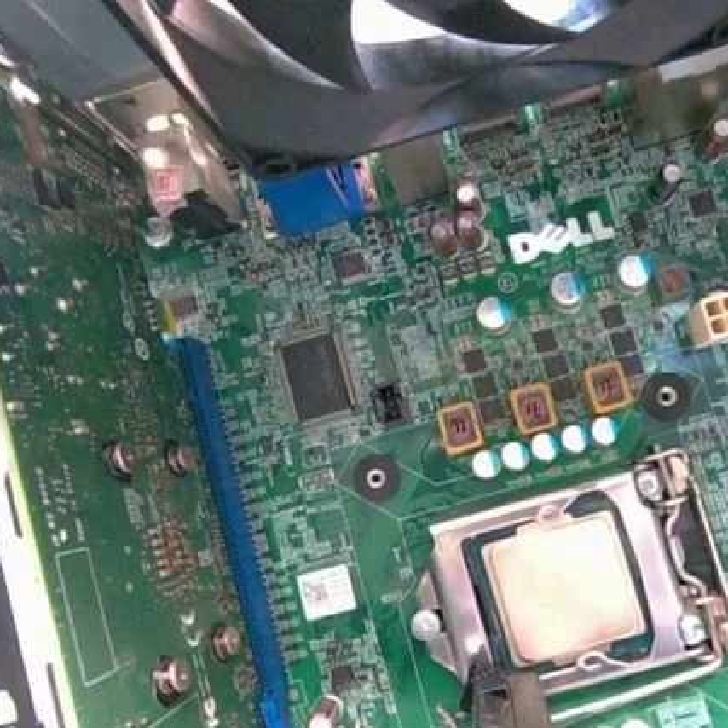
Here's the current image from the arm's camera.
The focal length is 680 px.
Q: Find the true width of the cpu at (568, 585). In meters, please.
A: 0.032 meters
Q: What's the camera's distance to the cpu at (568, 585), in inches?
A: 6.3 inches
